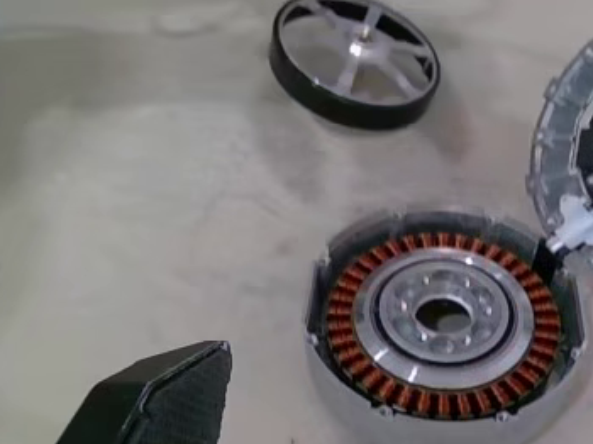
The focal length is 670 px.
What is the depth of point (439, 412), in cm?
19.9
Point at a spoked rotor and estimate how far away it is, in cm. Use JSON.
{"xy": [358, 60], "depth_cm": 31.0}
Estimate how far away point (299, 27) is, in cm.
31.9
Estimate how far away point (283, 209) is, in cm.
28.1
